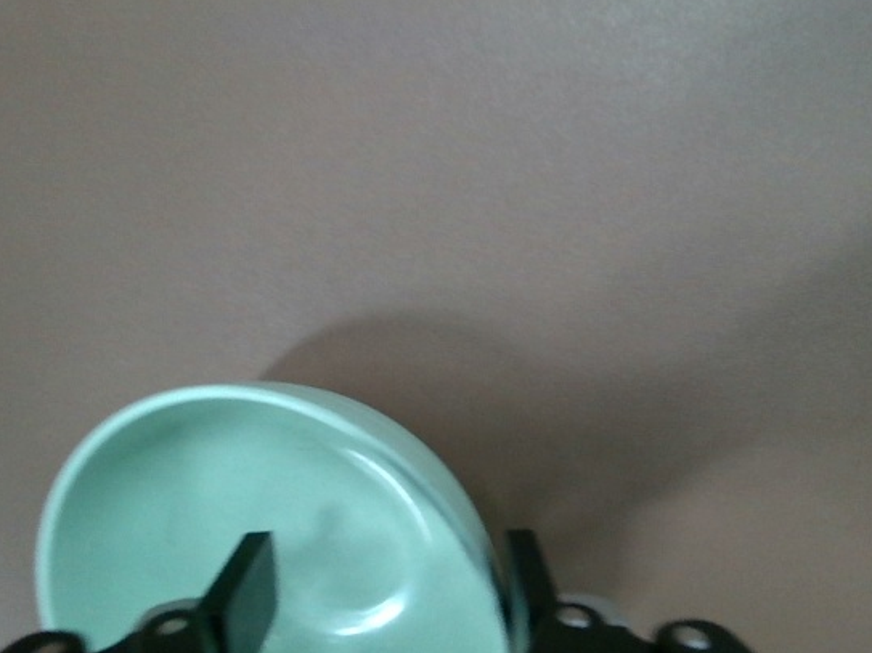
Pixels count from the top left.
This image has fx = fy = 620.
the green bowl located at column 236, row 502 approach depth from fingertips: 2.7 cm
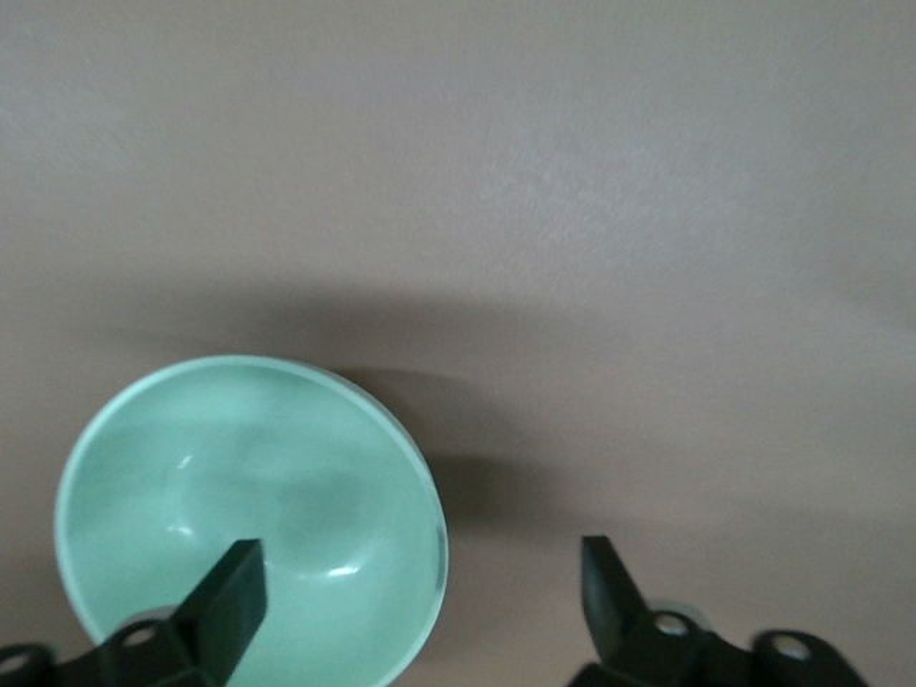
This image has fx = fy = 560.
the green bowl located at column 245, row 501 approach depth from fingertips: 6.6 cm
